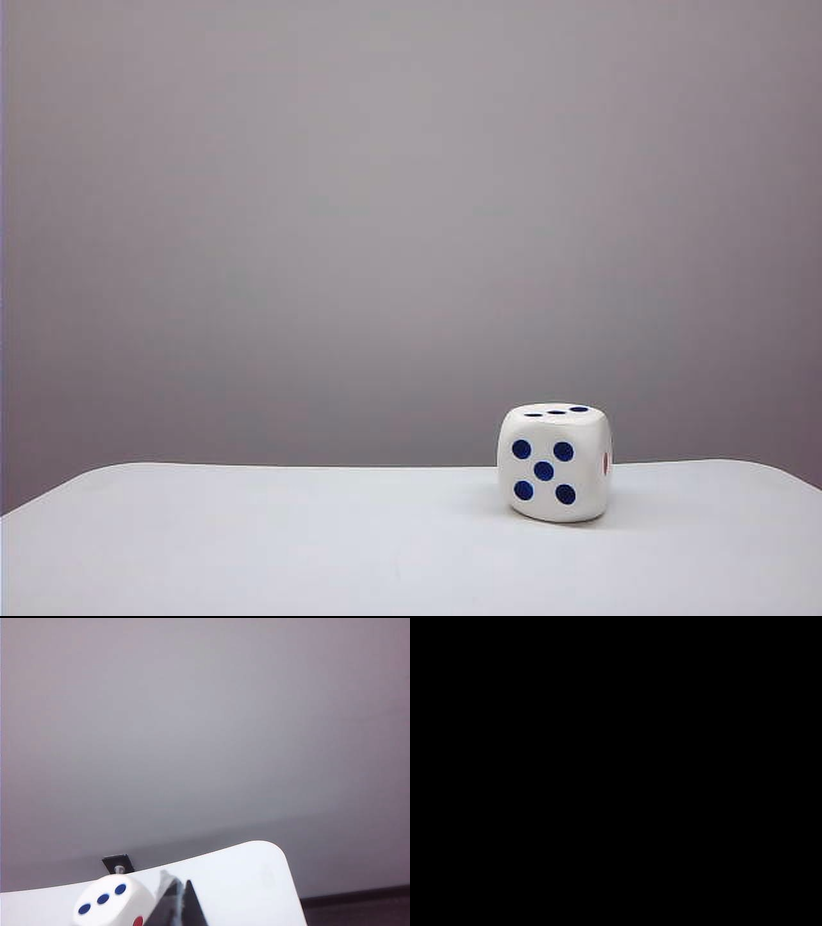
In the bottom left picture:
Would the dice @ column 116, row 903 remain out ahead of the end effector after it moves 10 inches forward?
no
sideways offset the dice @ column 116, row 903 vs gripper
11.1 centimetres left
